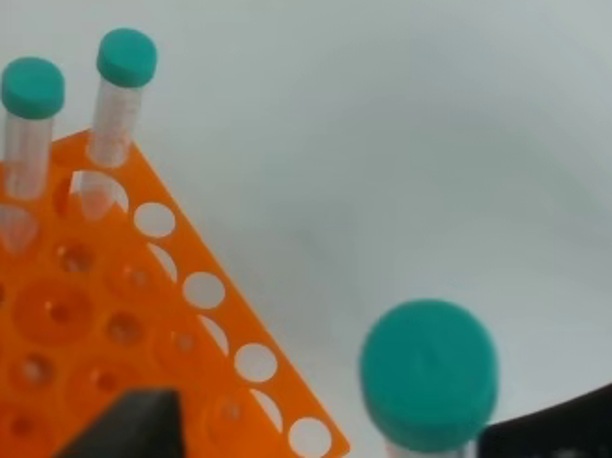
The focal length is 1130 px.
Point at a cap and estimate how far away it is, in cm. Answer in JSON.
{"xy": [125, 62], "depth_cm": 38.6}
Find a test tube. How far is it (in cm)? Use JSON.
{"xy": [428, 360], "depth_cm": 15.9}
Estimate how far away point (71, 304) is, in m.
0.414
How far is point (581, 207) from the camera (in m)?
0.600
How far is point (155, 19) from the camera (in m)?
0.565
